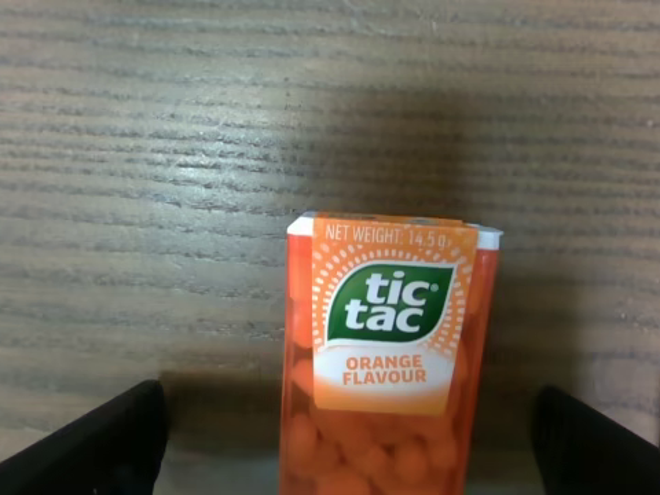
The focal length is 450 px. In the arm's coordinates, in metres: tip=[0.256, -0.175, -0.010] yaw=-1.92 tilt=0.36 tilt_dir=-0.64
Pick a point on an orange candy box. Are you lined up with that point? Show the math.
Orange candy box: pixel (391, 360)
Where the gripper would land: (341, 411)
Offset right in the image: about 0.007 m
Offset up in the image: about 0.019 m
Image right, in the arm's axes = (cos(yaw), sin(yaw)) = (cos(-1.92), sin(-1.92)) = (-0.342, -0.940)
Image up, in the arm's axes = (-sin(yaw), cos(yaw)) = (0.940, -0.342)
Move = offset right * image right + offset up * image up = 0.007 * (-0.342, -0.940) + 0.019 * (0.940, -0.342) = (0.015, -0.013) m
New position = tip + move = (0.256, -0.175) + (0.015, -0.013) = (0.271, -0.188) m
Distance to move = sqrt(0.015^2 + (-0.013)^2) = 0.01985 m
Lined up (within 0.02 m)? 0.01985 < 0.02, so yes
